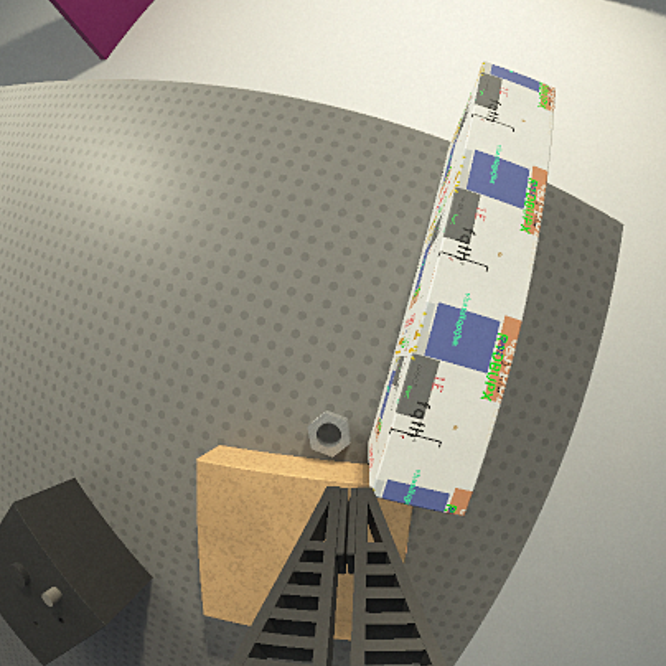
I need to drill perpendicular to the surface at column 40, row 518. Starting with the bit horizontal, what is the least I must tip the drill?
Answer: ~0 deg
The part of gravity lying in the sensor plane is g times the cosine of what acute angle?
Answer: ~84 deg
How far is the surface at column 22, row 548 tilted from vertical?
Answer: ~90 deg
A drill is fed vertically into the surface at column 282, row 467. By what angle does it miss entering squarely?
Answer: ~88 deg
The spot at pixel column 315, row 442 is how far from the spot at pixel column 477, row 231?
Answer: ~0.16m
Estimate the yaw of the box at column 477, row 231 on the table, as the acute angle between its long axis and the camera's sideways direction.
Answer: ~74 deg
